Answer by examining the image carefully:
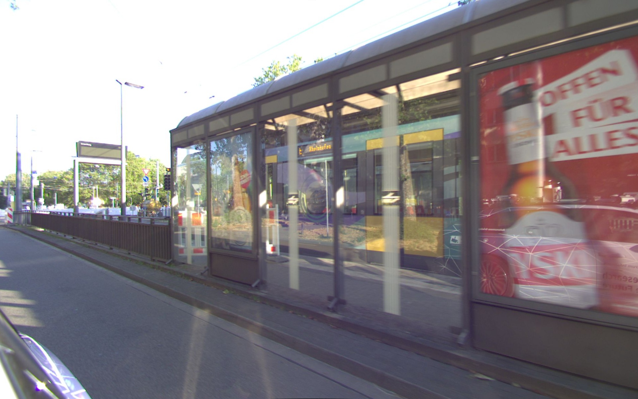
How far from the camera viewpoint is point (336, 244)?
698cm

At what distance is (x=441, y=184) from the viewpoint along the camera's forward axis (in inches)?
215

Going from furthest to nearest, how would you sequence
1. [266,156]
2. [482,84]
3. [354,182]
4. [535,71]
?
[354,182], [266,156], [482,84], [535,71]

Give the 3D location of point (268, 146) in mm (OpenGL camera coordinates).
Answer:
(-648, 713, -4701)

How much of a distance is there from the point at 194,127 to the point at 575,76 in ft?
17.3

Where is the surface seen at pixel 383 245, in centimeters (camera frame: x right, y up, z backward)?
(129, -84, -609)

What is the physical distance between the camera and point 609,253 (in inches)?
83.1

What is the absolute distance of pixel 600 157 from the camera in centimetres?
215

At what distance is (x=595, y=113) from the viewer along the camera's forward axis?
2.16 meters

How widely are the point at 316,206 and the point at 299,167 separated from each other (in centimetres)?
346

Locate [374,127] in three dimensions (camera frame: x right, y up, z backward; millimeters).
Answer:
(943, 1075, -5164)

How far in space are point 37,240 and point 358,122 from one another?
14.8 m

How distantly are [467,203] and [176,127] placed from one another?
17.7ft

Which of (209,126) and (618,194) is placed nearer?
(618,194)

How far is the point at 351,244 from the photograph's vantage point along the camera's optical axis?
22.0 ft

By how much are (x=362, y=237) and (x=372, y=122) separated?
2.35 m

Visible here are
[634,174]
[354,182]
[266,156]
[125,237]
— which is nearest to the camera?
[634,174]

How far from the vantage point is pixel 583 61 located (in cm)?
222

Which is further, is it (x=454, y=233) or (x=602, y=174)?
(x=454, y=233)

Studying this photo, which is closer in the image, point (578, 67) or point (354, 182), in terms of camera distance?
point (578, 67)

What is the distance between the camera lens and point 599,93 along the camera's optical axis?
215 cm

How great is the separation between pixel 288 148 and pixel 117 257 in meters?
6.34

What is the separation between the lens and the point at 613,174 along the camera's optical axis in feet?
6.88
